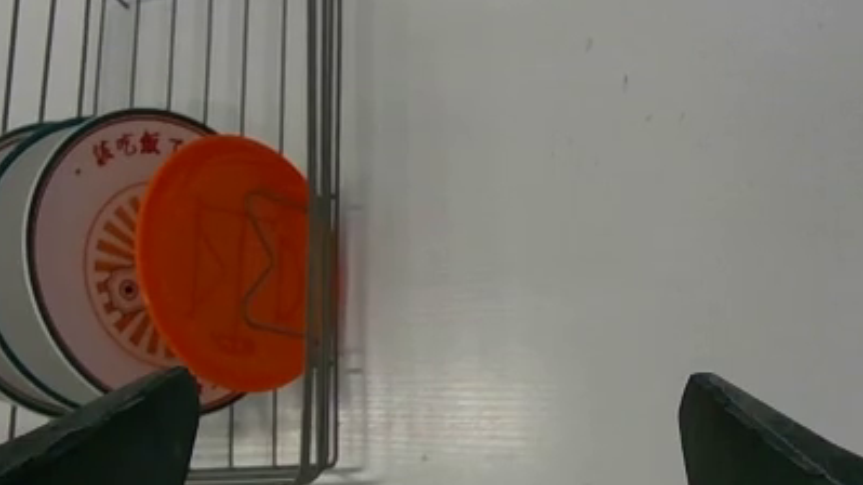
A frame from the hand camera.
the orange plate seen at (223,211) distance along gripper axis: 265 millimeters
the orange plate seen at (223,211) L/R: Left
